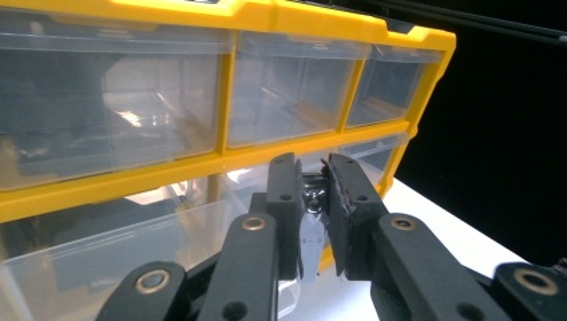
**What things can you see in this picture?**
A drawer cabinet, dark gripper fingers and a white surface.

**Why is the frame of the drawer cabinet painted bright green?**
The cabinet's frame is actually yellow, not green.

**Figure out whether the spot at (162, 111) or the spot at (516, 92) is nearer the camera.**
spot at (162, 111)

**does the spot at (433, 220) exceed 100 cm in distance from the camera
(Y/N)**
N.

**Is the spot at (104, 94) farther from the camera than the spot at (443, 167), or is it the other way around?**
spot at (443, 167)

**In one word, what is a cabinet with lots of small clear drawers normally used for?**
Storage

**distance camera the point at (92, 266)
Measure in centimeters. Digits only.**
15.6

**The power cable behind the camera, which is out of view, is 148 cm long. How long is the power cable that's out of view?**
148 cm

